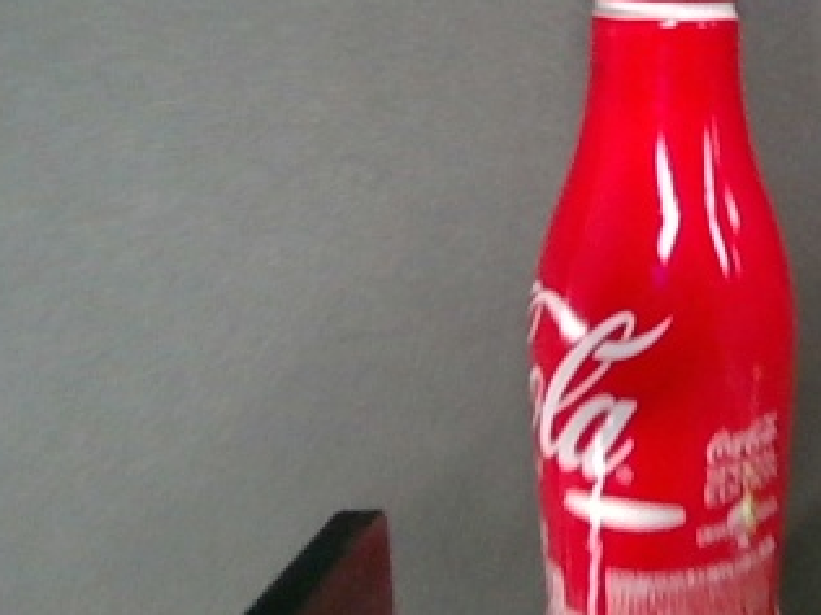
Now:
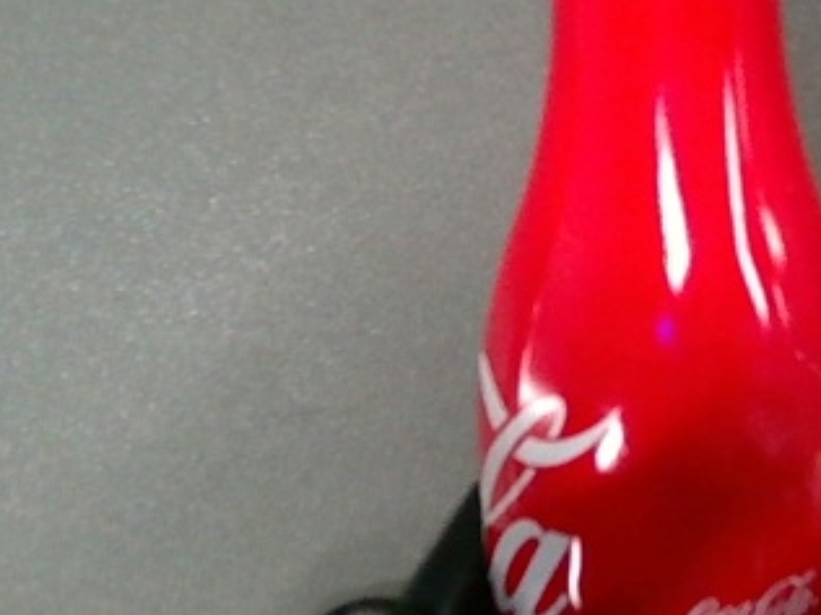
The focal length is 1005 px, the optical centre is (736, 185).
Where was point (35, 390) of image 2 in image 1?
[155, 316]
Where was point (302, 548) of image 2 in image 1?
[351, 434]
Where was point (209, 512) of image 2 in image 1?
[282, 407]
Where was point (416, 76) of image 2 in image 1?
[446, 94]
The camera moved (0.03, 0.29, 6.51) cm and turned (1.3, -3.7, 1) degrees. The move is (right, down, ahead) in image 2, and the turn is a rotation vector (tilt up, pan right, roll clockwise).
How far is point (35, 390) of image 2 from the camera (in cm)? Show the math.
In image 1: (155, 316)
Lens distortion: too large to triangulate
Depth: about 15.8 cm
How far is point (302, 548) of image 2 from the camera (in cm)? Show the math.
In image 1: (351, 434)
Lens distortion: small
With the camera's turn undone = (351, 434) rotated by (-1.3, 3.7, -1) degrees = (426, 459)
Shift in x = 426 - 302 = 124 px
Pixels from centre = 426 - 736 = -310 px
Depth = (focal length * move right - pixels from centre * move ahead) / shift = (1005 * 0.03 - (-310) * 6.51) / 124 = (30.15 - (-2018.1)) / 124 = 2048.25 / 124 = 16.5 cm
